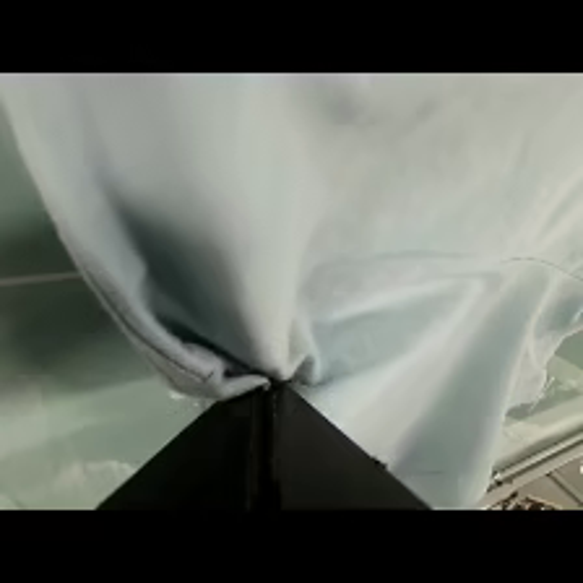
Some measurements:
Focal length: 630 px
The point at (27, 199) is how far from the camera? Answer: It's about 11.3 centimeters away.
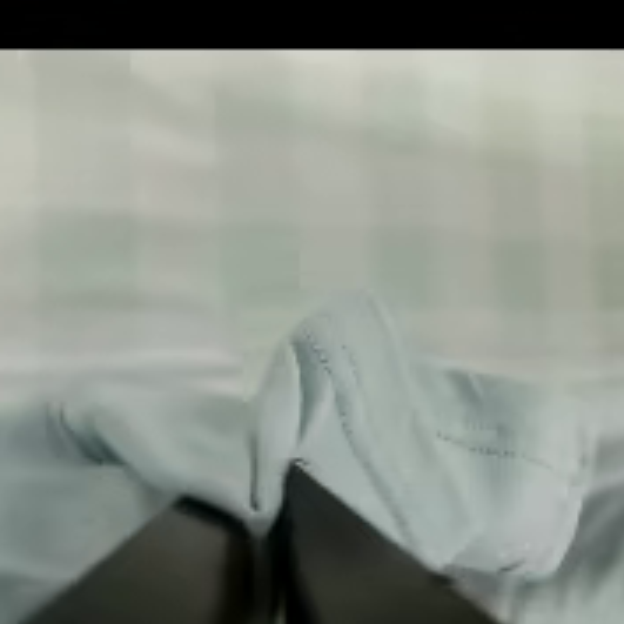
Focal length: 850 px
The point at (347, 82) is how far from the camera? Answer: It's about 40.6 centimeters away.
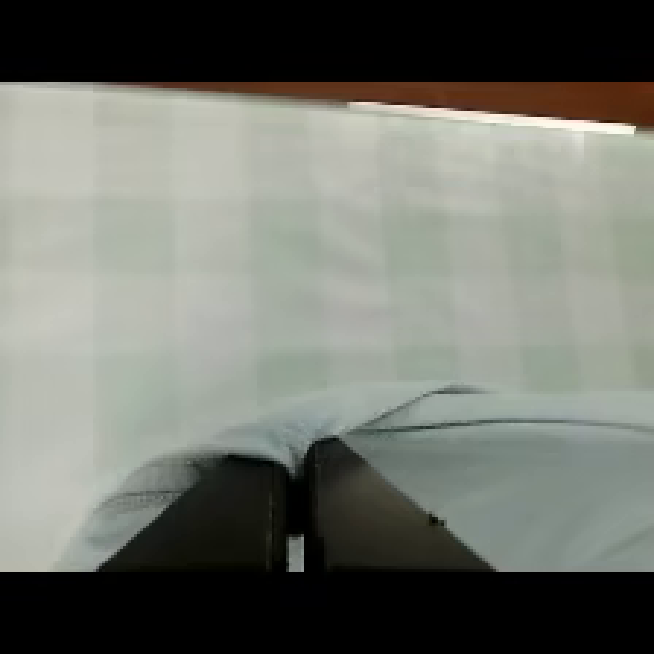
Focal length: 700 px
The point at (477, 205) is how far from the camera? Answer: It's about 40.8 centimeters away.
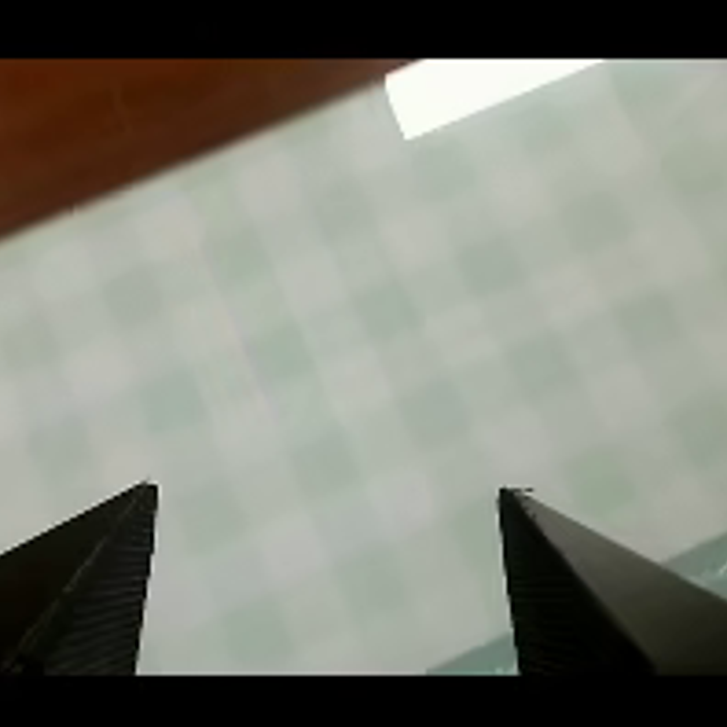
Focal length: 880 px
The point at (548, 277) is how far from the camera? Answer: It's about 60.3 centimeters away.
